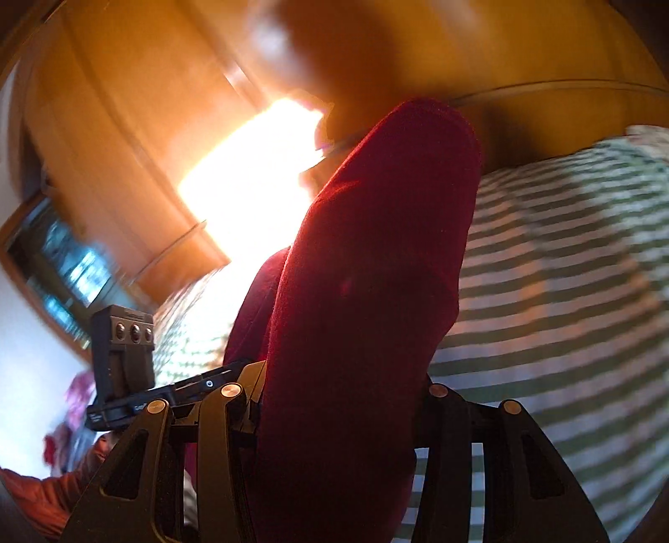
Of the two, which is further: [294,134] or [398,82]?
[294,134]

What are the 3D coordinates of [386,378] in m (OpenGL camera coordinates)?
(0.015, -0.030, -0.074)

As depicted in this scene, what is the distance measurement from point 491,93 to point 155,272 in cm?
127.2

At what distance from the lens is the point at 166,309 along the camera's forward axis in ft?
2.688

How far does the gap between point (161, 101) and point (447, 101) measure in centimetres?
65.1

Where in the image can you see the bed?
[565,293]

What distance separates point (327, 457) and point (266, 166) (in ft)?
1.924

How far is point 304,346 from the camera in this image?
0.077 meters

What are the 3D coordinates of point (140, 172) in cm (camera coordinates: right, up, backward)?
(-60.5, 33.4, -58.2)

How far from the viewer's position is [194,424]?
0.223 feet

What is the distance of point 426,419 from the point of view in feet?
0.254

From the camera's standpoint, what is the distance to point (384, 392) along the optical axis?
2.87 inches

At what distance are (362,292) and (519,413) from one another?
0.229ft

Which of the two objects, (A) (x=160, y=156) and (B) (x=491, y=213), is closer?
(B) (x=491, y=213)

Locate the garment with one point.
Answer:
[368,272]

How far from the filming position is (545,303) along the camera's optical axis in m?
0.194

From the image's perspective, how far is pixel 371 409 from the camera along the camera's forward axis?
7.1 centimetres

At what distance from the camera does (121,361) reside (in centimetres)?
15.2
